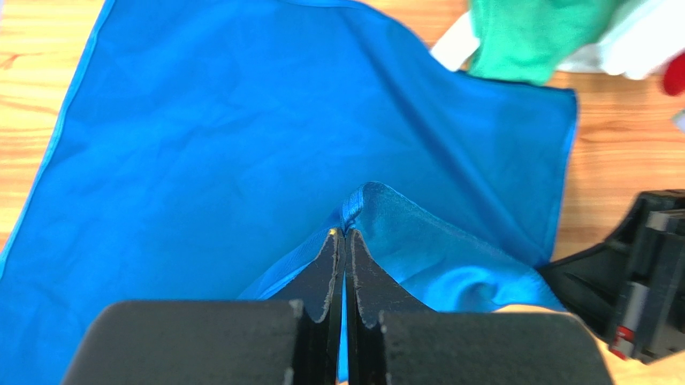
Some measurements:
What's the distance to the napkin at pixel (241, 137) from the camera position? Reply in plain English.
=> The camera sees the napkin at pixel (241, 137) at a depth of 31.8 cm.
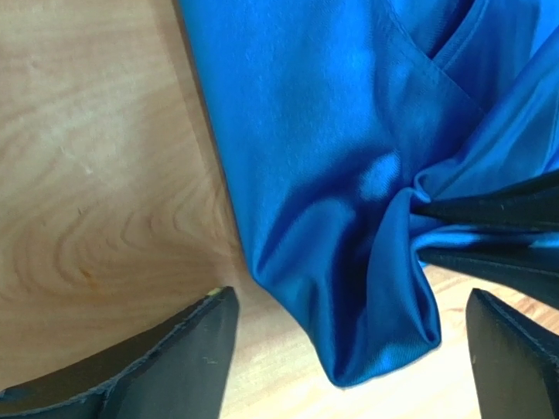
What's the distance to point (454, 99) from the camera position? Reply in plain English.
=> The camera sees point (454, 99) at a depth of 19.0 cm.
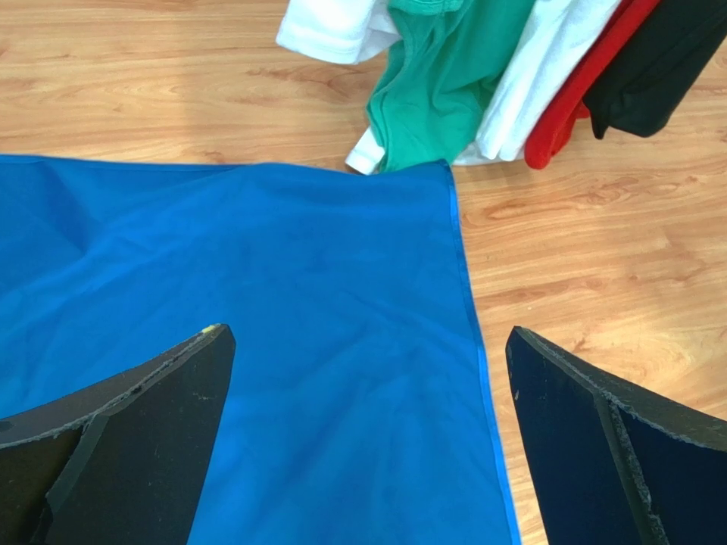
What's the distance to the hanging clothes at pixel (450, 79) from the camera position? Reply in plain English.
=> The camera sees the hanging clothes at pixel (450, 79) at a depth of 49.1 cm.
